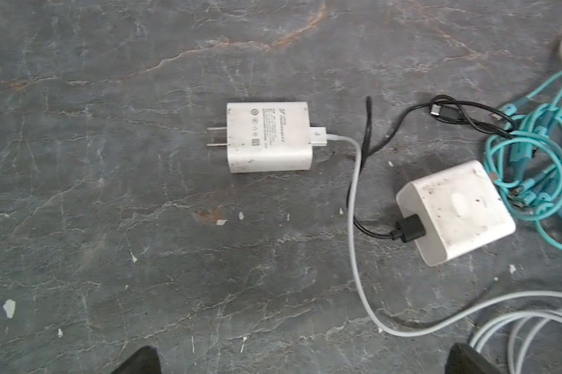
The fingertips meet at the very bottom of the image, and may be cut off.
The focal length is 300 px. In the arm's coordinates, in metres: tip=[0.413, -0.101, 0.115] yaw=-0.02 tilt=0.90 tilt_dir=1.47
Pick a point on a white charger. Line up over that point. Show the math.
White charger: pixel (268, 137)
Where the gripper would land: (286, 356)
Gap right in the image ≈ -0.017 m
Gap up in the image ≈ 0.129 m
Image right, in the arm's axes = (cos(yaw), sin(yaw)) = (cos(-0.02), sin(-0.02)) = (1.000, -0.020)
Image up, in the arm's axes = (-sin(yaw), cos(yaw)) = (0.020, 1.000)
Move = gap right × image right + gap up × image up = -0.017 × (1.000, -0.020) + 0.129 × (0.020, 1.000) = (-0.014, 0.129) m
Goal = tip + move = (0.413, -0.101) + (-0.014, 0.129) = (0.399, 0.028) m
Distance to move = √((-0.014)² + 0.129²) = 0.130 m
Lined up to begin with (within 0.02 m)? 0.130 ≥ 0.02, so no
